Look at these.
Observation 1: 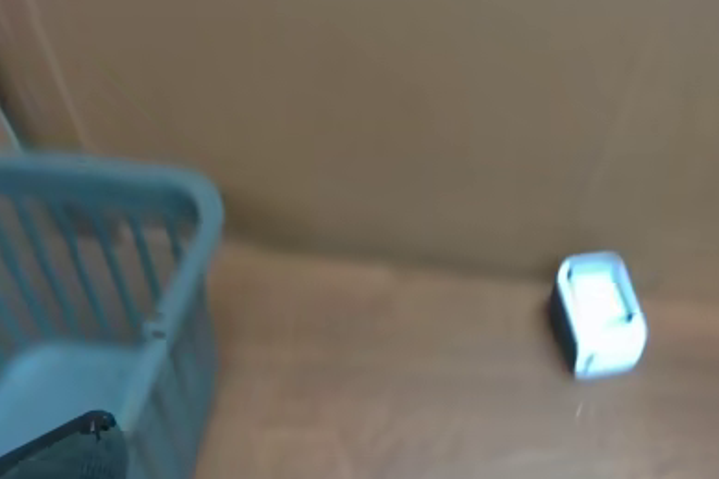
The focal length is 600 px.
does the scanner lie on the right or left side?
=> right
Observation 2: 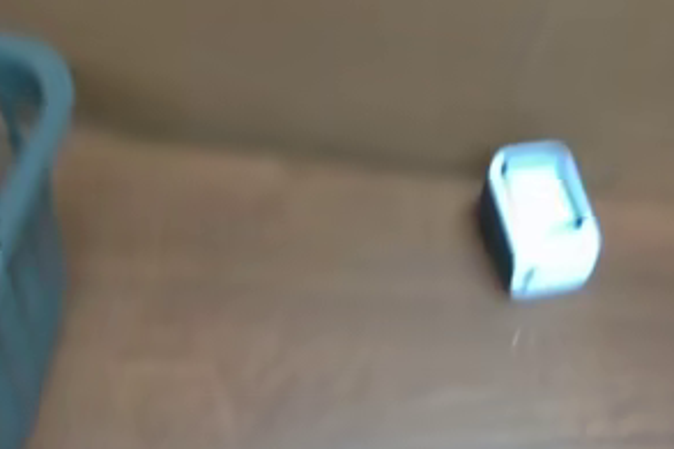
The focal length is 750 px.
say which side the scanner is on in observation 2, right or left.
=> right
